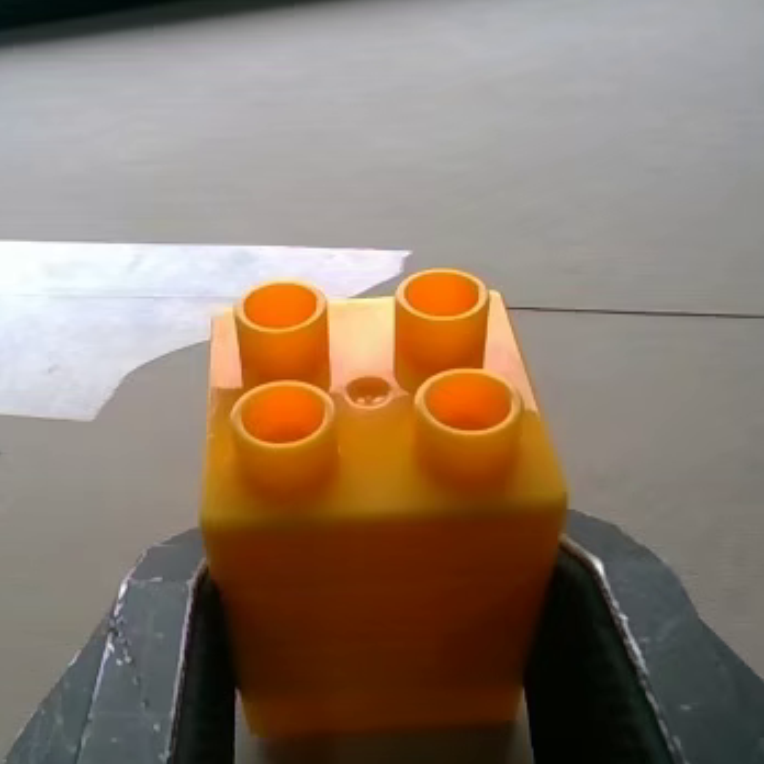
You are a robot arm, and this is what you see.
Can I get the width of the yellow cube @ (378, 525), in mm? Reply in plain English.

Probably around 31 millimetres.

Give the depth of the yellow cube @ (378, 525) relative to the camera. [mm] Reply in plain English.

About 74 millimetres from the camera.

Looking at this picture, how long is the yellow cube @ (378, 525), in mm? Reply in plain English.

It's about 49 millimetres long.

